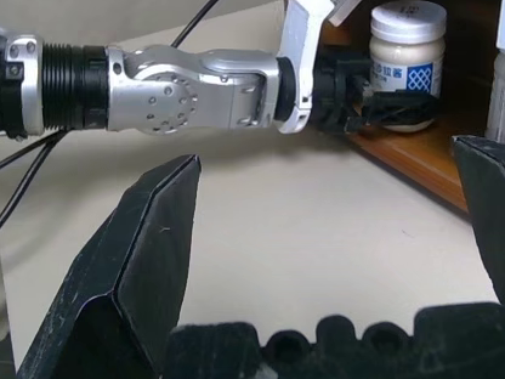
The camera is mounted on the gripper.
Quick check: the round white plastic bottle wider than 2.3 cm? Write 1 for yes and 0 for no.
1
